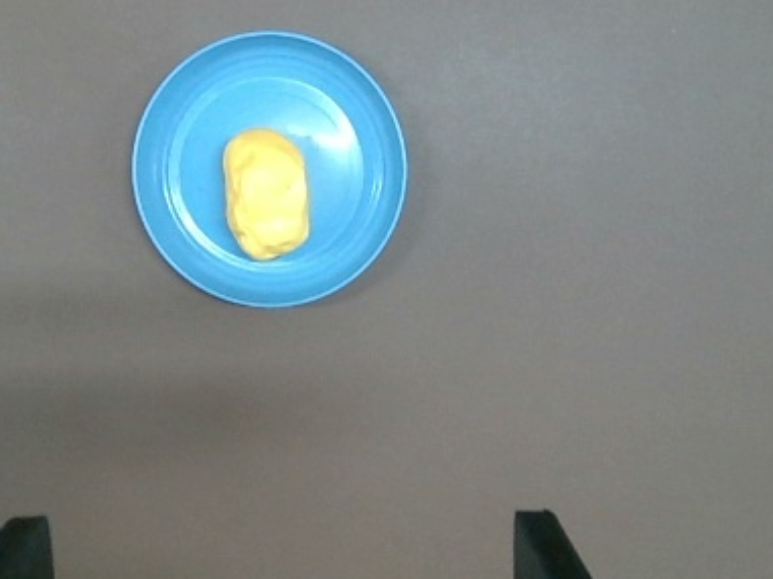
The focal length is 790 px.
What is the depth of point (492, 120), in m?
0.58
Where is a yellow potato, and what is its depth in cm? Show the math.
Location: (264, 171)
Edge pixels: (261, 128), (271, 257)
Apparent span = √((271 − 261)² + (257 − 128)²) = 129 px
Actual span ≈ 9.1 cm
Distance = focal length × actual span ÷ apparent span = 790 × 9.1 ÷ 129 = 55.7 cm
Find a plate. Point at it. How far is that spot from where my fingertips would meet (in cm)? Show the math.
Where the fingertips would meet: pixel (284, 527), depth ≈ 16.4 cm
Plate: pixel (287, 84), depth ≈ 57.5 cm
Ahead = object depth − fingertip depth = 57.5 − 16.4 = 41.1 cm
Right of the fingertips ≈ -2.5 cm
Down from the fingertips ≈ -17.4 cm
Straight-line distance = √(ahead² + right² + down²) = √(41.1² + (-2.5)² + (-17.4)²) = 44.7 cm
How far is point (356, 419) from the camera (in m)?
0.60
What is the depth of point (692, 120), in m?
0.58
